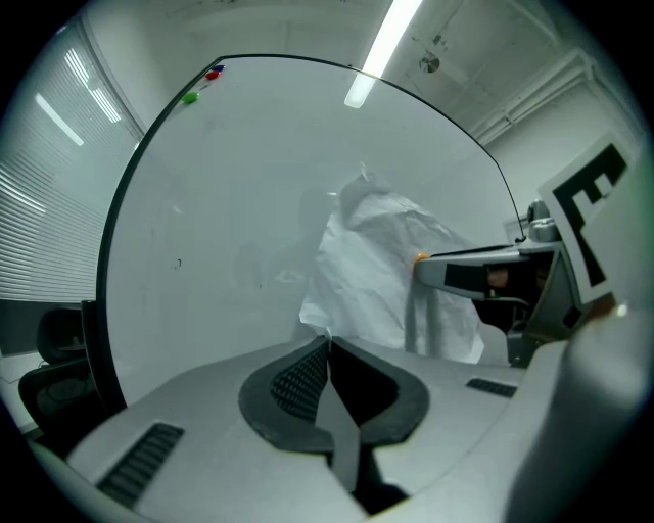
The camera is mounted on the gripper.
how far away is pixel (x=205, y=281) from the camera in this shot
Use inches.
Approx. 4.3 in.

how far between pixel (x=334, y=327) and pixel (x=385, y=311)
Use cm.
Approx. 5.2 cm.

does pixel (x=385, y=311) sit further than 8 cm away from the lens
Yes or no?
Yes.

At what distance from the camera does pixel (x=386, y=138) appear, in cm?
Approx. 19.8 cm.

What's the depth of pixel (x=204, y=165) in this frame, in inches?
Approx. 4.8 in.

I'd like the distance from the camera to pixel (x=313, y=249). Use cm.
Approx. 13.7 cm.

